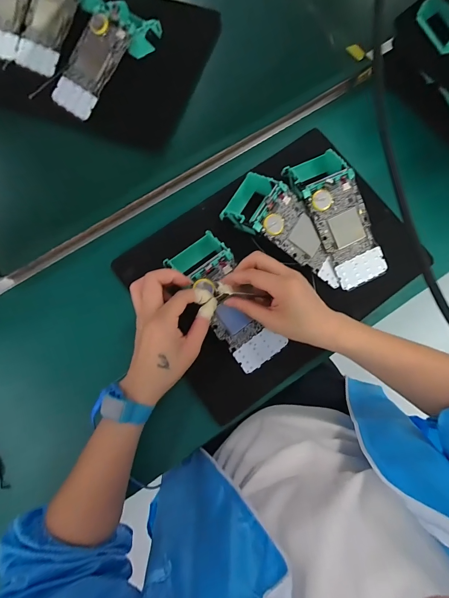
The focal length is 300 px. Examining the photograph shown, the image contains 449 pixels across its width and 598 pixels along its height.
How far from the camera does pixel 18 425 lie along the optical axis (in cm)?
40.9

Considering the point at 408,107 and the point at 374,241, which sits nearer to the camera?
the point at 374,241

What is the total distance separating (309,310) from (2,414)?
1.338 ft

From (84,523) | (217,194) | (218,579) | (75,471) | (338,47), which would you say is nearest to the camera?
(218,579)

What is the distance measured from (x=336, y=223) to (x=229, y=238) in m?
0.143

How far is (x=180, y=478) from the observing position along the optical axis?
417 mm

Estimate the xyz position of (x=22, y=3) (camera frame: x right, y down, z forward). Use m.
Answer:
(-0.289, -0.424, 0.434)

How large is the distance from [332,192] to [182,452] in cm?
36.5

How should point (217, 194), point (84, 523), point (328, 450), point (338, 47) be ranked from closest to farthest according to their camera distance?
1. point (84, 523)
2. point (328, 450)
3. point (217, 194)
4. point (338, 47)

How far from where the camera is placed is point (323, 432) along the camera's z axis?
1.295ft

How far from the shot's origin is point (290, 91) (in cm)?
59.6

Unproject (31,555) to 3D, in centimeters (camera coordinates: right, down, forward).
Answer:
(-16.1, 21.5, 25.4)

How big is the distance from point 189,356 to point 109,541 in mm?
193

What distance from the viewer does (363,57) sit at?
0.448 metres

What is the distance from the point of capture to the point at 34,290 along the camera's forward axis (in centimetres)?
46.9

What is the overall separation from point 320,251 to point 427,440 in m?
0.232

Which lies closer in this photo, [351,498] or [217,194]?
[351,498]

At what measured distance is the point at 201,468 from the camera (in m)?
0.416

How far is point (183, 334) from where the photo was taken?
31.5cm

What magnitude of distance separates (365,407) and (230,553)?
0.891ft

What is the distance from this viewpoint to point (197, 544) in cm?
27.6

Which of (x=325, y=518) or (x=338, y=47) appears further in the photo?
(x=338, y=47)

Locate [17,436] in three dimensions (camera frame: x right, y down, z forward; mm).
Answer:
(-274, 182, 401)
